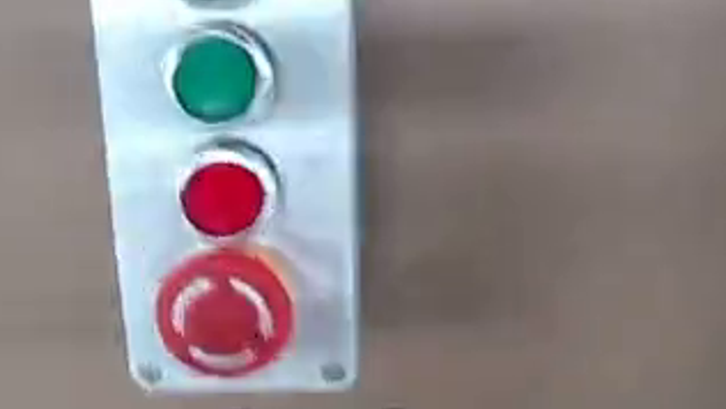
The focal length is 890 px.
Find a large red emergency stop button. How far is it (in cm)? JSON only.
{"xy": [224, 311], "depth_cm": 24.8}
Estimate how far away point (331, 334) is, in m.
0.268
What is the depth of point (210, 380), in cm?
27.3
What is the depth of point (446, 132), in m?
0.321
